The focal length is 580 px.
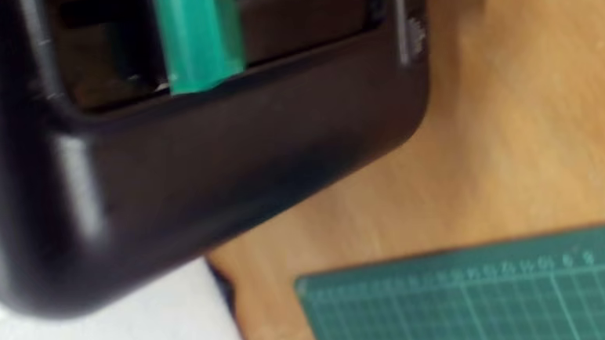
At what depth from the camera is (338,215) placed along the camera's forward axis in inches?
21.95

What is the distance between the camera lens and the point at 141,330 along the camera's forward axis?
60.5 cm

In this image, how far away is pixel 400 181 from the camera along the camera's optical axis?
48.7 cm

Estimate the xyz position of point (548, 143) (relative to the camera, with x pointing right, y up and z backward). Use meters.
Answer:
(0.164, 0.017, -0.379)

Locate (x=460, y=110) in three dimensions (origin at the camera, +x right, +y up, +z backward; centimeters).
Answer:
(11.6, 4.4, -42.0)

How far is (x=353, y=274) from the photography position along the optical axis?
0.568 meters

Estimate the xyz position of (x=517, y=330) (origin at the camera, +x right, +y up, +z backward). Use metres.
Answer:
(0.166, -0.124, -0.446)

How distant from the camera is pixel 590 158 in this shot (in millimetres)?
361

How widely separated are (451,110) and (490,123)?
0.032 meters

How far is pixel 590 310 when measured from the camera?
0.394m

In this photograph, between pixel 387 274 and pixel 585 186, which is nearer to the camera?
pixel 585 186

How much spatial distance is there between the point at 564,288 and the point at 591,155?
0.337ft

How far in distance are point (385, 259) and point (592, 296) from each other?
18.5cm

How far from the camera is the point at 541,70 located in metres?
0.366

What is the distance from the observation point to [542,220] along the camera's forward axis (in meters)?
0.400

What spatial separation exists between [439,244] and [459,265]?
2.4 centimetres

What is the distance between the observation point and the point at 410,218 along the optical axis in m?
0.491

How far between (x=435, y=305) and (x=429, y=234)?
2.64 inches

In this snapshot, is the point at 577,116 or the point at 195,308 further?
the point at 195,308

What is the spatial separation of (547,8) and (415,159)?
0.159m
